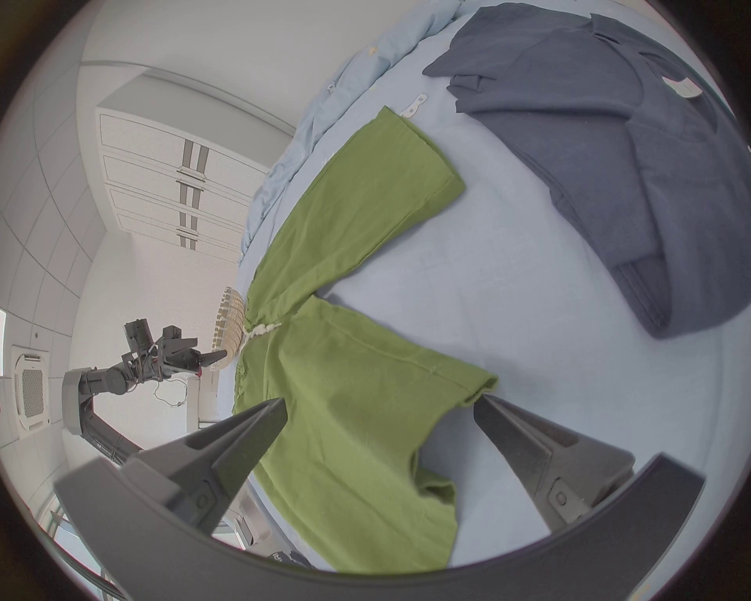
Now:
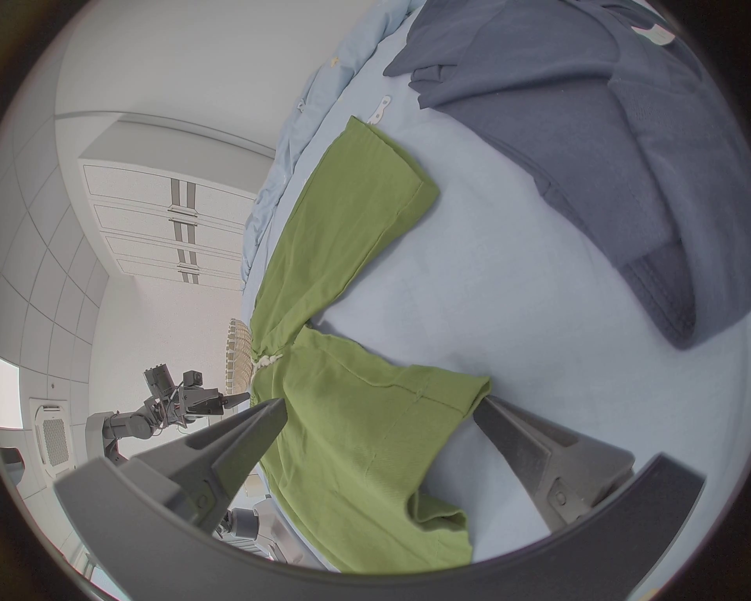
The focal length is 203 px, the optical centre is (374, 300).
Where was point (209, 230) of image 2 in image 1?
[215, 197]
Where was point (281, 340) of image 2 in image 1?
[283, 310]
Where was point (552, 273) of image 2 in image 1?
[556, 267]
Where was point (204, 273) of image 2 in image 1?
[202, 240]
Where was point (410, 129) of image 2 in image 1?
[444, 128]
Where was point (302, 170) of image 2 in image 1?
[324, 150]
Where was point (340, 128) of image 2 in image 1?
[371, 116]
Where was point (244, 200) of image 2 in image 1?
[255, 172]
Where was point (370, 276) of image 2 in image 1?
[387, 254]
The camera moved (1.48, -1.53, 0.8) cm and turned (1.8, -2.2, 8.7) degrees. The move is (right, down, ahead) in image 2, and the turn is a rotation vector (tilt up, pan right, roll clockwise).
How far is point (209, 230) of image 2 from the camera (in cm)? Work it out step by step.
Match in image 1: (215, 197)
Lens distortion: too large to triangulate
Estimated depth ≈ 129.3 cm
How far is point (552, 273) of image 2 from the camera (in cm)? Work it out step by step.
Match in image 1: (556, 267)
Lens distortion: too large to triangulate
Estimated depth ≈ 6.4 cm
